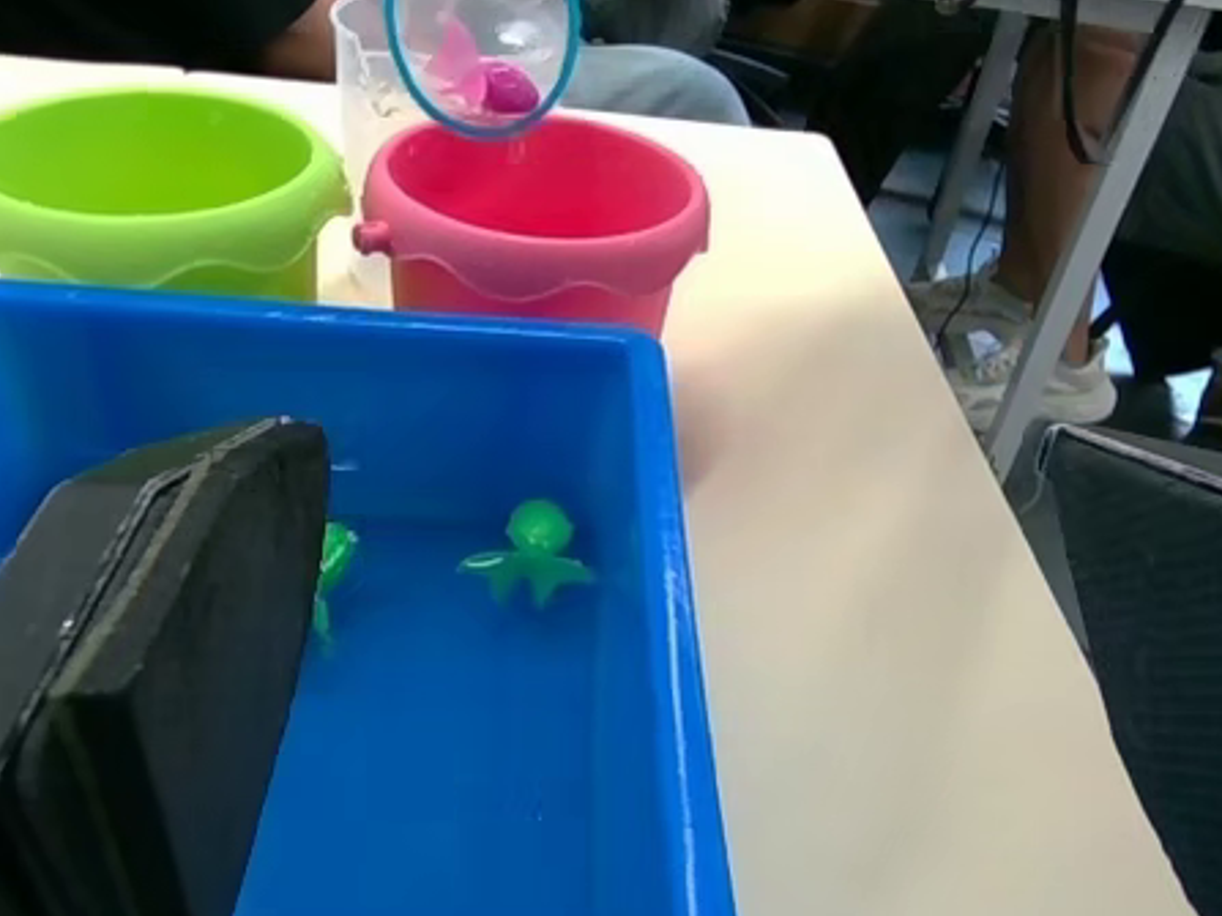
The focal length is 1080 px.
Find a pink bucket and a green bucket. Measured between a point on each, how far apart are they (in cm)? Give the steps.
Pink bucket: at (569, 220), depth ~ 40.9 cm
Green bucket: at (102, 187), depth ~ 39.1 cm
Offset in the image plane ~ 17.0 cm
Depth offset = 40.9 - 39.1 = 1.8 cm
Straight-line distance = sqrt(offset in the image plane**2 + depth offset**2) = sqrt(17.0**2 + 1.8**2) = 17.1 cm
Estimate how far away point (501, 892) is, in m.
0.240
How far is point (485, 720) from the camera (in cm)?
27.8
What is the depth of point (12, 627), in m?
0.061
